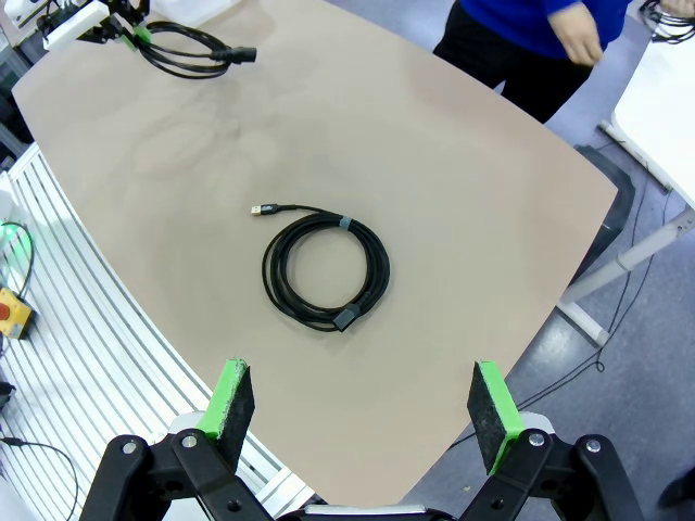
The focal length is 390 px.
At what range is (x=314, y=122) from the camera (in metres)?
0.545

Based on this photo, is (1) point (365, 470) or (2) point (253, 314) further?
(2) point (253, 314)

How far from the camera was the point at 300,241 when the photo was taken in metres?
0.487

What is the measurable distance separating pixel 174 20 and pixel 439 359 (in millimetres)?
793

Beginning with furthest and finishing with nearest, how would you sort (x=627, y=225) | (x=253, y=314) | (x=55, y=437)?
(x=627, y=225) > (x=55, y=437) > (x=253, y=314)

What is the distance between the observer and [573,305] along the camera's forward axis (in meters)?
1.283

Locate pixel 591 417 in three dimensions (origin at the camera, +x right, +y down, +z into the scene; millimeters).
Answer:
(892, 540, 1188)

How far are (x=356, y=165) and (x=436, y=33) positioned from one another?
1792 mm

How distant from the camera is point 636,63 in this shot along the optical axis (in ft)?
5.796

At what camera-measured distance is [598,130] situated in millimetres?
1589

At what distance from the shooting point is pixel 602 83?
5.578ft

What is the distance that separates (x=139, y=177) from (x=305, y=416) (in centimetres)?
42.3

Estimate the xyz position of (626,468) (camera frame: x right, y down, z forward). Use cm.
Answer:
(106.4, 76.0, 110.3)

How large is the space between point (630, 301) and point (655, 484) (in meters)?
0.790

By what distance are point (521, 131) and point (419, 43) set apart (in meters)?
1.589

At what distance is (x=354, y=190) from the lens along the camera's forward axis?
1.661 ft

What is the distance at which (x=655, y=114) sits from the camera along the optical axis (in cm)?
56.6

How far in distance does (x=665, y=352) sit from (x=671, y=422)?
1.003ft

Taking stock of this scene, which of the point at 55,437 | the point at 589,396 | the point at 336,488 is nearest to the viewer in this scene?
the point at 336,488

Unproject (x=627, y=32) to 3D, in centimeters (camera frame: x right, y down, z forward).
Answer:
(194.4, -167.7, 186.8)

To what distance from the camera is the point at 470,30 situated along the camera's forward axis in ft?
2.262

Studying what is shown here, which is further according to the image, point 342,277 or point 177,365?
point 177,365
